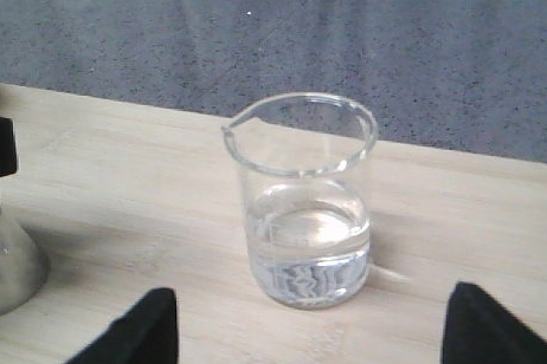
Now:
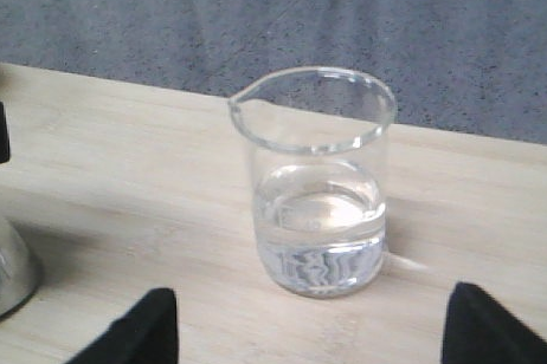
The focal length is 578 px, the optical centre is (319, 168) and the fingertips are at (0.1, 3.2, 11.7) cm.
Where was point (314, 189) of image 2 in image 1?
[303, 206]
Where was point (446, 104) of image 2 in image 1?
[431, 120]
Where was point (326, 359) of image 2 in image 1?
out of view
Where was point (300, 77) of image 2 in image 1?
[288, 102]
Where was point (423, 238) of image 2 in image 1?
[405, 250]
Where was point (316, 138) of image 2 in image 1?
[305, 157]
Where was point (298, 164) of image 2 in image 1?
[288, 184]
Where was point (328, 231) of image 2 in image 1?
[316, 246]
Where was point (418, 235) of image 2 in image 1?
[401, 248]
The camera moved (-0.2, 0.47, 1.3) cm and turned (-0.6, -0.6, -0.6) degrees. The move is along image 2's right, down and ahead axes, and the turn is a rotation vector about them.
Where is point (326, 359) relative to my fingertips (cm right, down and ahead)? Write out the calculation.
Same point in image 1: out of view, so can't triangulate
Depth ≈ 16.7 cm
Right of the camera = (x - centre x) × depth / focal length = (326 - 319) × 16.7 / 578 = 0.2 cm
Down from the camera = (y - centre y) × depth / focal length = (359 - 168) × 16.7 / 578 = 5.5 cm
From the fingertips = (right, down, depth) - fingertips = (0.2, 5.5, 16.7) - (0.1, 3.2, 11.7) = (0.1, 2.3, 5.0) cm
Would the fingertips close on that exact spot? no
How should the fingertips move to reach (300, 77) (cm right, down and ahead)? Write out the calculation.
Same point in image 1: (288, 102)
Lens distortion: small
With the camera's turn undone = (288, 102) rotated by (0.6, 0.6, 0.6) degrees = (295, 96)
Parallax in y = 96 - 77 = 19 px
Pixels from centre = 96 - 168 = -72 px
Depth = (focal length × move down - pixels from centre × move ahead) / parallax = (578 × 0.47 - (-72) × 1.3) / 19 = (271.66 - (-93.6)) / 19 = 365.26 / 19 = 19.2 cm
Right of the camera = (x - centre x) × depth / focal length = (300 - 319) × 19.2 / 578 = -0.6 cm
Down from the camera = (y - centre y) × depth / focal length = (77 - 168) × 19.2 / 578 = -3.0 cm
From the fingertips = (right, down, depth) - fingertips = (-0.6, -3.0, 19.2) - (0.1, 3.2, 11.7) = (-0.7, -6.2, 7.5) cm
Would the fingertips close on that exact spot? no
